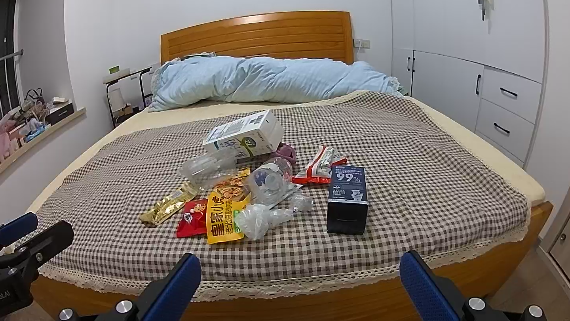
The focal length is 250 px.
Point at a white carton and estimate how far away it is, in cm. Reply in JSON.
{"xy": [255, 134], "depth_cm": 50.8}
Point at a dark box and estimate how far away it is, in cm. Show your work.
Pixel: (347, 206)
Opposite edges: (328, 198), (367, 201)
Apparent size = sqrt((367 - 328)^2 + (201 - 198)^2) = 39 px
Physical size ≈ 5.8 cm
Depth = focal length * physical size / apparent size = 250 * 5.8 / 39 = 37.2 cm
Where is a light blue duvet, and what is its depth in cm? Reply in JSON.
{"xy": [189, 81], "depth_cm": 123.0}
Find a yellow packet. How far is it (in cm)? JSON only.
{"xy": [222, 209], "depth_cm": 38.2}
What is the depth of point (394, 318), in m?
0.488
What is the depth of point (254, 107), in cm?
110.2
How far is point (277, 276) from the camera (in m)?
0.343
